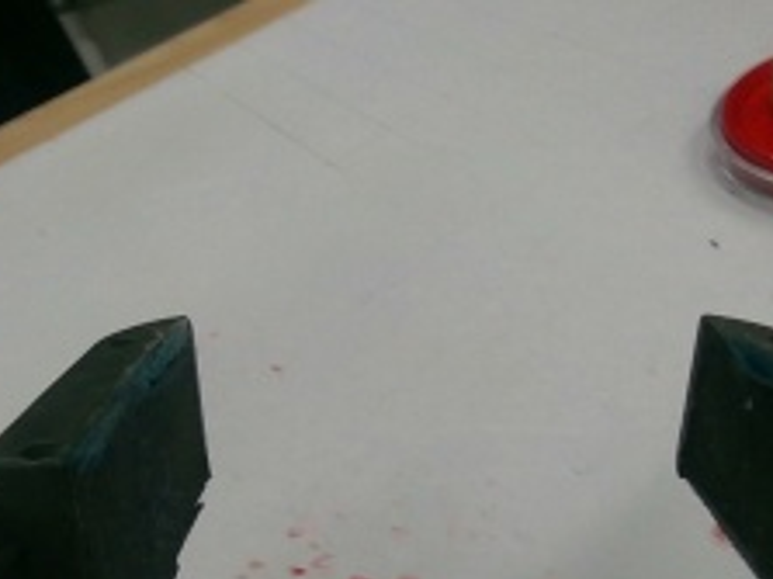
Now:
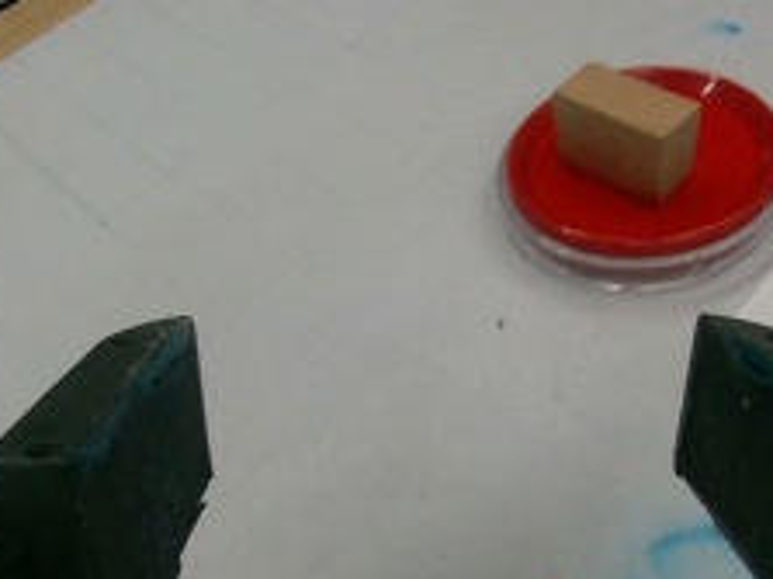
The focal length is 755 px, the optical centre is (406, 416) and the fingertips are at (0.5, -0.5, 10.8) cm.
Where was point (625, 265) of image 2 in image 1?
out of view
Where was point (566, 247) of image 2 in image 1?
out of view
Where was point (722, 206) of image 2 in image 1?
out of view
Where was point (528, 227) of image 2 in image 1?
[741, 160]
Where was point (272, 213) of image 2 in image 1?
[487, 157]
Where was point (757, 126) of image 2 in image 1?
out of view
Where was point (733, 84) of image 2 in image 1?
out of view
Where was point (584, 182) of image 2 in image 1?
out of view
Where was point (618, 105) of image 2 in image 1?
out of view
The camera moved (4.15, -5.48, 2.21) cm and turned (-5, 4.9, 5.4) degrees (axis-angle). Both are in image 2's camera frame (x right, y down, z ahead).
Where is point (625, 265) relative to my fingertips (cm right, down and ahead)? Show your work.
In image 1: out of view, so can't triangulate
Depth by eye ~ 19.5 cm
Right of the camera = (x - centre x) * depth / focal length = (625 - 406) * 19.5 / 755 = 5.7 cm
Down from the camera = (y - centre y) * depth / focal length = (265 - 416) * 19.5 / 755 = -3.9 cm
Offset = (right, down, depth) - fingertips = (5.7, -3.9, 19.5) - (0.5, -0.5, 10.8) = (5.2, -3.4, 8.7) cm
Is that point where the fingertips would close? no
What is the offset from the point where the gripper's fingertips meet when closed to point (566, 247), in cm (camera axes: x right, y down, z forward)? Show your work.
In image 1: out of view, so can't triangulate
Depth by eye ~ 20.2 cm
Right of the camera = (x - centre x) * depth / focal length = (566 - 406) * 20.2 / 755 = 4.3 cm
Down from the camera = (y - centre y) * depth / focal length = (247 - 416) * 20.2 / 755 = -4.5 cm
Offset = (right, down, depth) - fingertips = (4.3, -4.5, 20.2) - (0.5, -0.5, 10.8) = (3.8, -4.0, 9.4) cm
Is that point where the fingertips would close? no
